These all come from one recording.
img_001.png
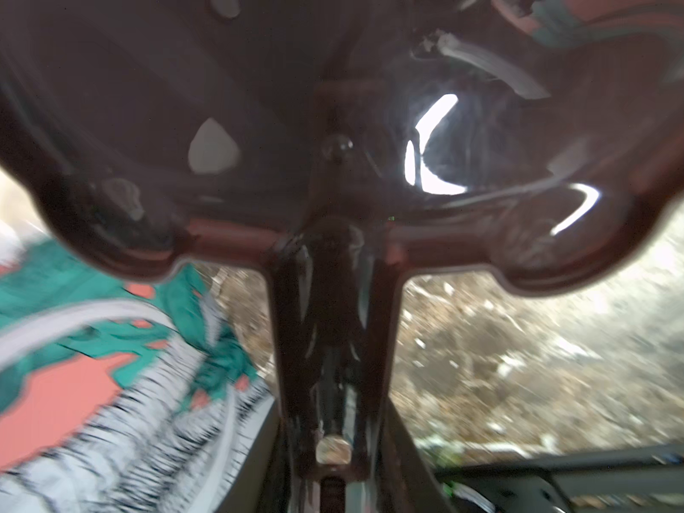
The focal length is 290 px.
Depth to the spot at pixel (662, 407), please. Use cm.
21.9 centimetres

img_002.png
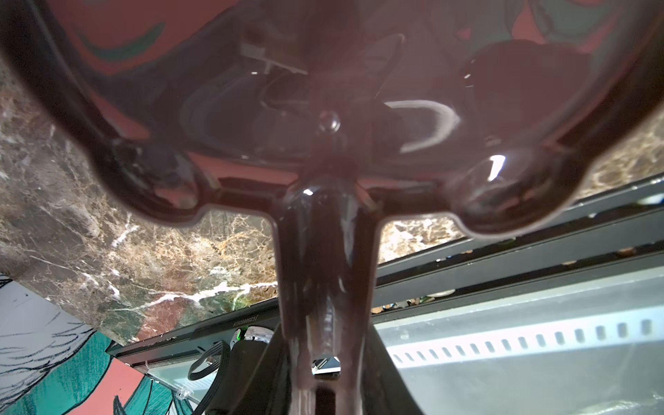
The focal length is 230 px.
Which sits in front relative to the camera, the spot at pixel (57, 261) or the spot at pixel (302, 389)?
The spot at pixel (302, 389)

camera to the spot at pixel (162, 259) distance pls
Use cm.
20.3 centimetres

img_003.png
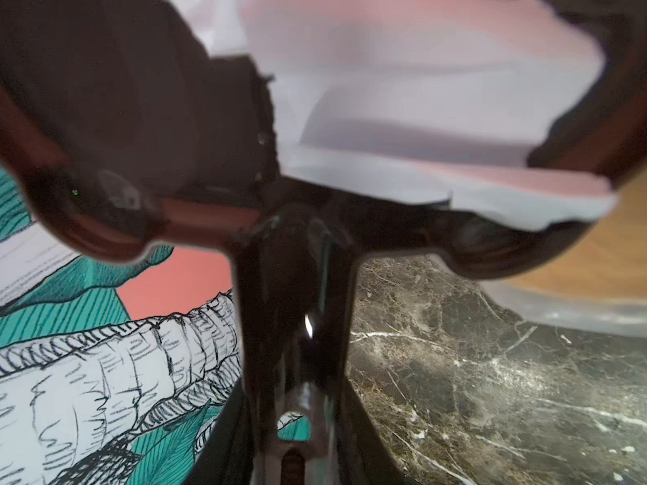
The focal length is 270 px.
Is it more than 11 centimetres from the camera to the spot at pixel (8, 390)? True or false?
True

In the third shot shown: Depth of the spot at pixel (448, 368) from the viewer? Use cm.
38.8 centimetres

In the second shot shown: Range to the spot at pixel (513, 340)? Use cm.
17.6 centimetres

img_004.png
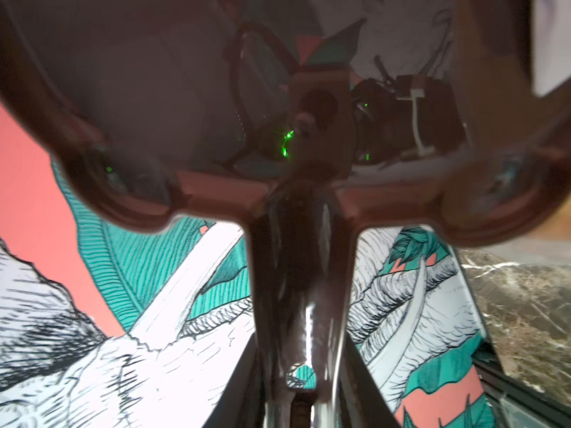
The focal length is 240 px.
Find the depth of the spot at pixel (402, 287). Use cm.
44.5 centimetres

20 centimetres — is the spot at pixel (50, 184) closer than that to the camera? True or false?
False

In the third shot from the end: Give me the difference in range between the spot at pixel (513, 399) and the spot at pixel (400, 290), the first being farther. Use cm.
5.0 centimetres

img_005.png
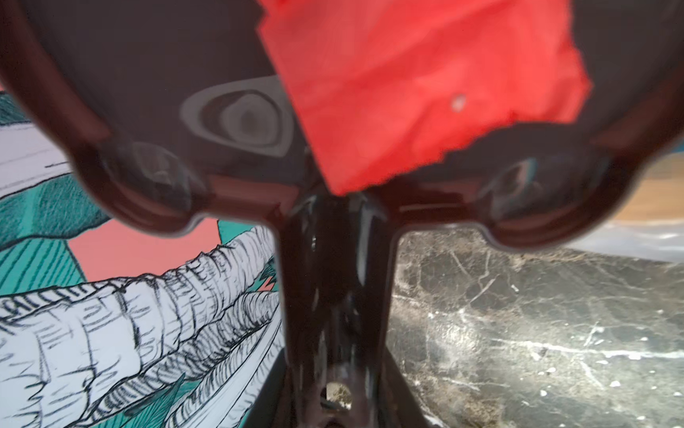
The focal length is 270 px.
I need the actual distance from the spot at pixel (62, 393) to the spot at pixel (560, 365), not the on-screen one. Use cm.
51.9 centimetres

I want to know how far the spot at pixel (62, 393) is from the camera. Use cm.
23.2 centimetres

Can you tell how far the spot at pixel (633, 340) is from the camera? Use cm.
29.6 centimetres

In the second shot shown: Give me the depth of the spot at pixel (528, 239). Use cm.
13.2 centimetres

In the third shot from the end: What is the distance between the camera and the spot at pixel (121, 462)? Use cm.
29.3 centimetres

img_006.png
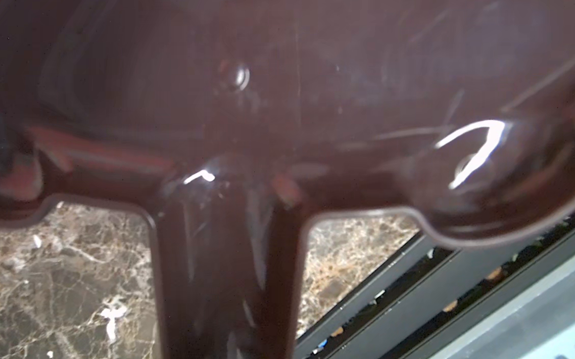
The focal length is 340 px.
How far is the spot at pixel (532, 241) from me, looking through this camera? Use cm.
17.5 centimetres

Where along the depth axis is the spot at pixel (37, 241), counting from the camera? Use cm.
14.9 centimetres

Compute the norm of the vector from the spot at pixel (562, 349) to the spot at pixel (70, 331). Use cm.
25.6 centimetres

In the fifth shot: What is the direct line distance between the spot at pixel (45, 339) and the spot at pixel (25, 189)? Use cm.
11.9 centimetres

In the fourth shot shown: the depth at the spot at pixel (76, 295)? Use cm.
34.6 centimetres

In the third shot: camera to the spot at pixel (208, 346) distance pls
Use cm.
37.1 centimetres

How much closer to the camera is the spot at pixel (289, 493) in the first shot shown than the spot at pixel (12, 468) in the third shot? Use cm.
16.1 centimetres

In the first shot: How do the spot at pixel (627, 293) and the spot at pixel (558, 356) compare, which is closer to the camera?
The spot at pixel (627, 293)

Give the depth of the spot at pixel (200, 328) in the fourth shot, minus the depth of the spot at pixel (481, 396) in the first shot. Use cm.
7.7 centimetres

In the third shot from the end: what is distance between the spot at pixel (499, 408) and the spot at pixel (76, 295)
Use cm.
73.9 centimetres

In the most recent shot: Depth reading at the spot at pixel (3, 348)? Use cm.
17.2 centimetres

